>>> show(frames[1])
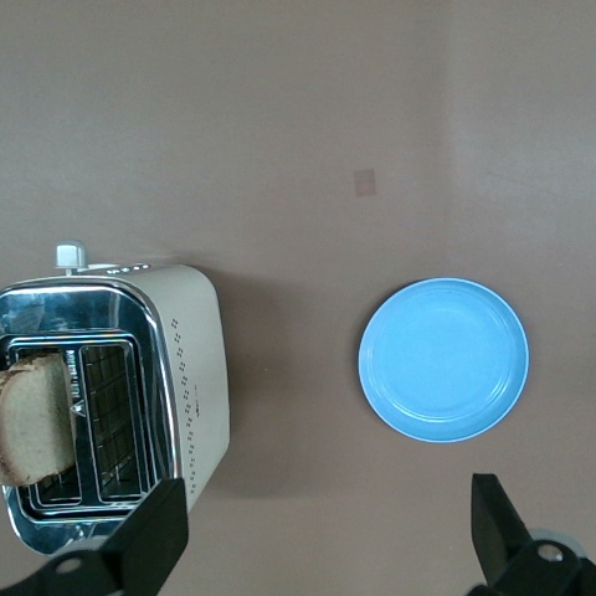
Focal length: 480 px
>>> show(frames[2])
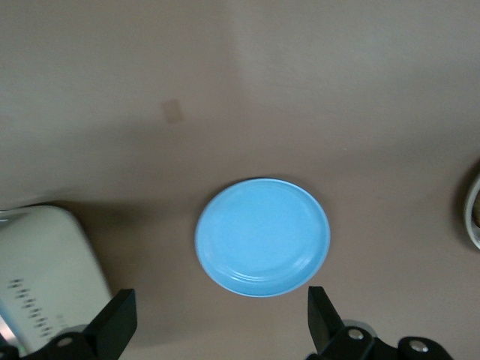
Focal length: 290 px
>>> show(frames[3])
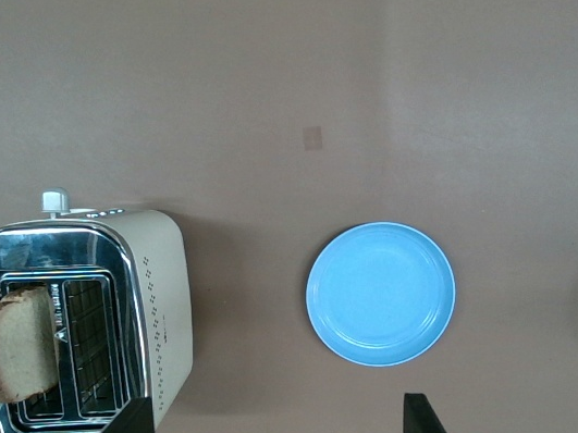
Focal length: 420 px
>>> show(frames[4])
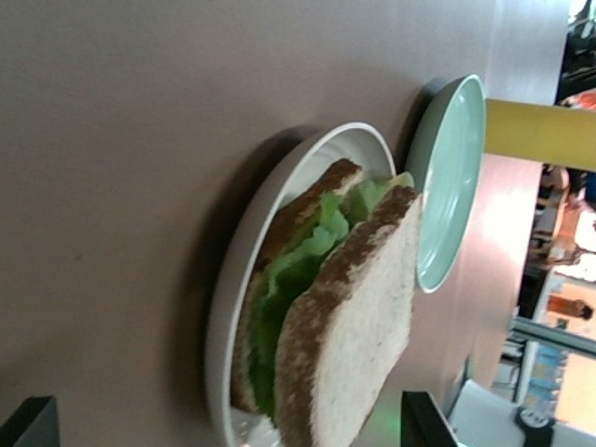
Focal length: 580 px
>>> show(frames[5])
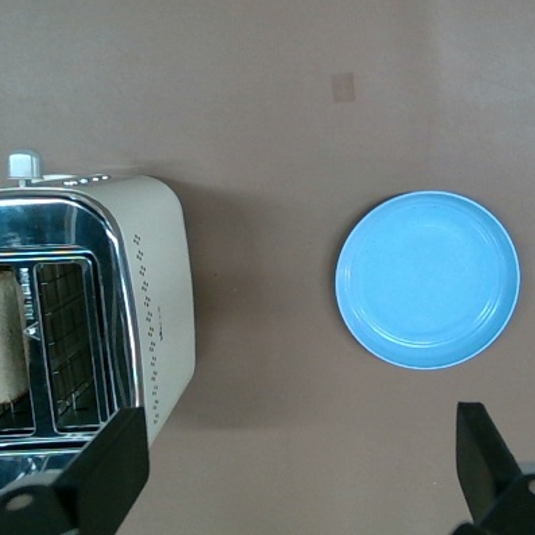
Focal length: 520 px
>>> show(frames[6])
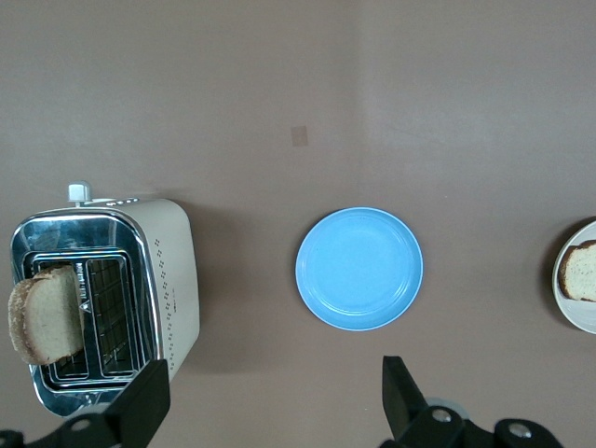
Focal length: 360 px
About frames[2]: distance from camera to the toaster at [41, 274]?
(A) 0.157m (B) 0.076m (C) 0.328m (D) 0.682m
(C) 0.328m
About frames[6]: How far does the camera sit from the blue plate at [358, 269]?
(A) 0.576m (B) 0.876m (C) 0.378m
(A) 0.576m
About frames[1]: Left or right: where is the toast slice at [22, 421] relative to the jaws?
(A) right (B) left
(B) left
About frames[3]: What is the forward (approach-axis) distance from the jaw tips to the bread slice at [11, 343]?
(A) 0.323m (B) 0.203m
(B) 0.203m
